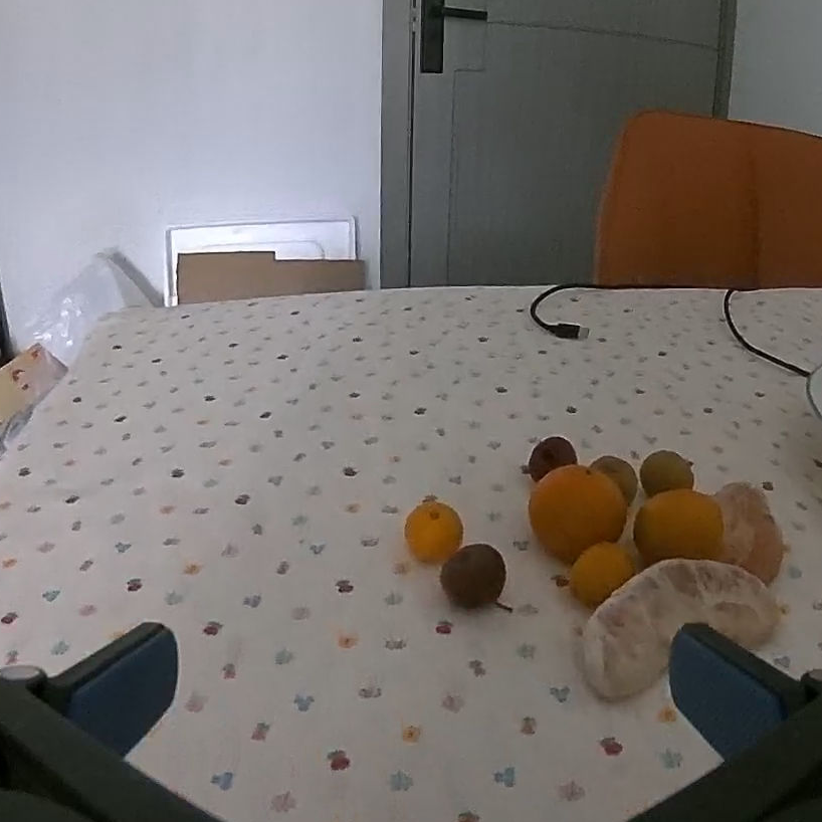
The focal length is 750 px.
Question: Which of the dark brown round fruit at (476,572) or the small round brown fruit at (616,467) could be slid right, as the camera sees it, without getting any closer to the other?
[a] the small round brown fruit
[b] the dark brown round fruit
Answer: a

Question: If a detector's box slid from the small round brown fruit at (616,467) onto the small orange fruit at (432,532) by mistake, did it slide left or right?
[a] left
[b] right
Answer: a

